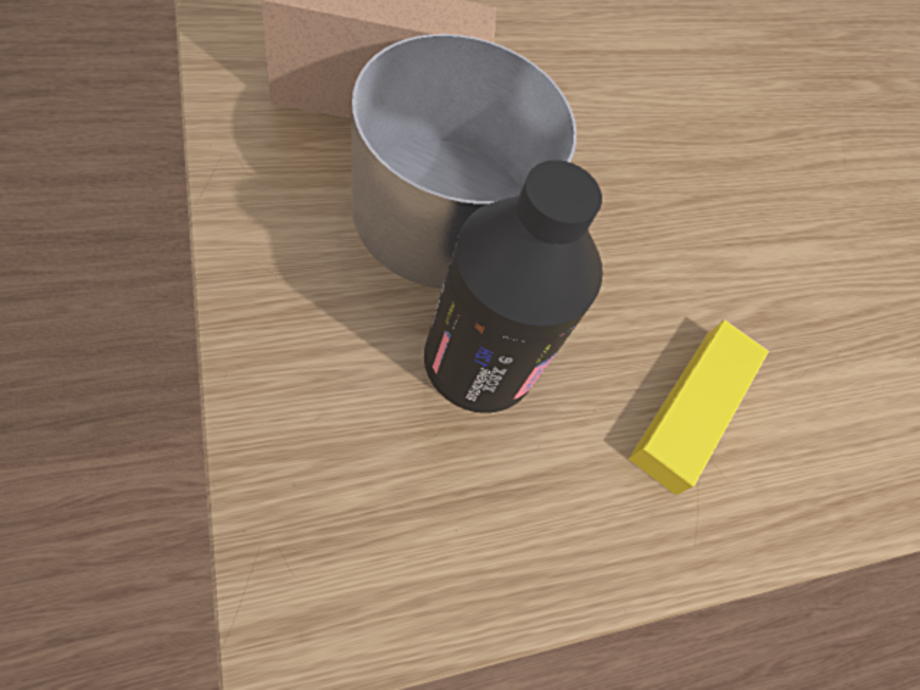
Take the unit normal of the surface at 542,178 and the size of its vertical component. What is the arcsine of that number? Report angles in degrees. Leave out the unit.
90
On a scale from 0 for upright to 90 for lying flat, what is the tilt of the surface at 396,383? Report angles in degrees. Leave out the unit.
90
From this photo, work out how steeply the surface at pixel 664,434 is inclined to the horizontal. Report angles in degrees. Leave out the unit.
1
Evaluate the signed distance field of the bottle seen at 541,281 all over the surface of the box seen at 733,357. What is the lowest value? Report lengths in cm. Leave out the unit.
6.6
